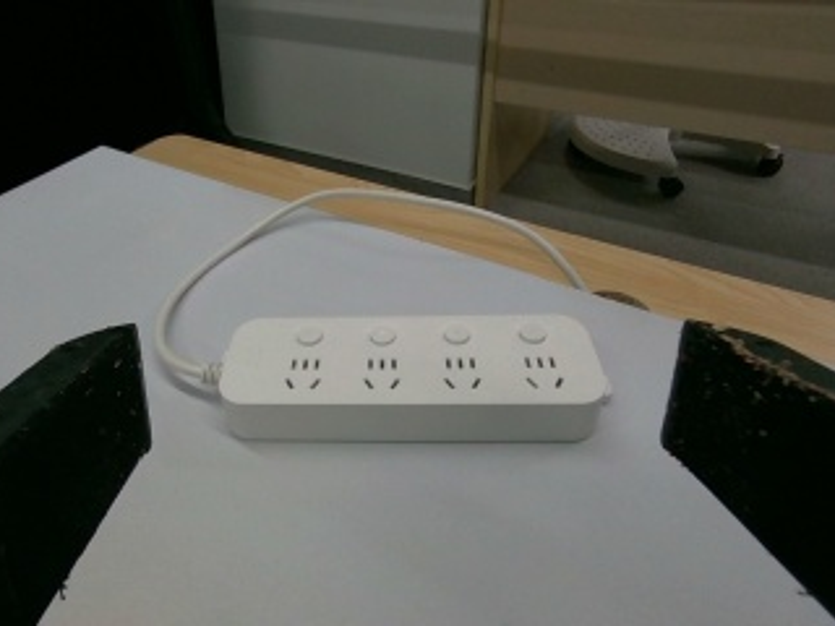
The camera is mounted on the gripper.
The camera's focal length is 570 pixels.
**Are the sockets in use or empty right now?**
All of the sockets are empty, with nothing plugged in.

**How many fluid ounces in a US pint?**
A US pint is 16 US fluid ounces.

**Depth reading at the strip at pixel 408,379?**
Roughly 29.4 centimeters.

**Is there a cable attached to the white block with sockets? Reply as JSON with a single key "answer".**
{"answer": "yes"}

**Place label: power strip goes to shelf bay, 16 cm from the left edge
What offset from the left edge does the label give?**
16 cm

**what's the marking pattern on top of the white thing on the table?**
It has four repeated groups of dark slots, each with a round button behind it.

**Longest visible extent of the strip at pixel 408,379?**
Roughly 20.3 centimeters.

